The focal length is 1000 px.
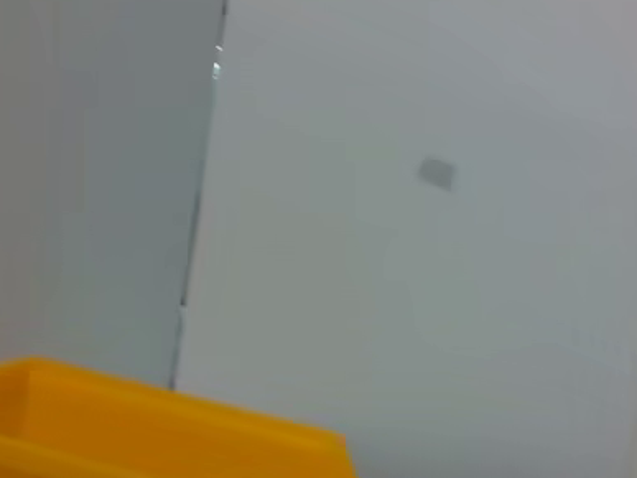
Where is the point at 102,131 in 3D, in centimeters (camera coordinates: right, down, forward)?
(-15.3, -7.7, 70.6)

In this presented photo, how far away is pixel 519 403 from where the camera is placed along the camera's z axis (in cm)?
88.4

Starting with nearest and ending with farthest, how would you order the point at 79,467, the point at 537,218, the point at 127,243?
the point at 79,467, the point at 127,243, the point at 537,218

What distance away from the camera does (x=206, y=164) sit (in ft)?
2.919

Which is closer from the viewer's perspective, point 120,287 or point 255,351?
point 120,287

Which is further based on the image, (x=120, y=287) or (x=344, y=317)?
(x=344, y=317)

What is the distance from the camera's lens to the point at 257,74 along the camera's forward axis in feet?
2.894

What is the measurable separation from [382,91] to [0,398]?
0.472 meters

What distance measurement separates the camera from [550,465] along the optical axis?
2.907ft

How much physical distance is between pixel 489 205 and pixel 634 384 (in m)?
0.195

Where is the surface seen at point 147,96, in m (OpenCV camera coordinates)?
(-0.130, -0.109, 0.763)

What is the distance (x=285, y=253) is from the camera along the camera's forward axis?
892 mm

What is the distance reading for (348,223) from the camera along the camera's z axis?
88.6cm

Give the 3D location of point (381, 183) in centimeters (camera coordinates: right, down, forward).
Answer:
(5.4, -4.8, 88.1)

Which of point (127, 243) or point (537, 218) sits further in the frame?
point (537, 218)

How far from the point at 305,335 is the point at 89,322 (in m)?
0.228

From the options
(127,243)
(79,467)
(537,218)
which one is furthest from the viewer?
(537,218)

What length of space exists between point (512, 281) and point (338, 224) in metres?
0.156

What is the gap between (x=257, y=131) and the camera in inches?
34.87

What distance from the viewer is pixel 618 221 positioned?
86.8 centimetres

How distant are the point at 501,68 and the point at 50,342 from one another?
0.439 m

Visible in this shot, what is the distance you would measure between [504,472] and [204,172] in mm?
373

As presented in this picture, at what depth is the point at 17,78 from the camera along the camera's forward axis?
0.597 metres
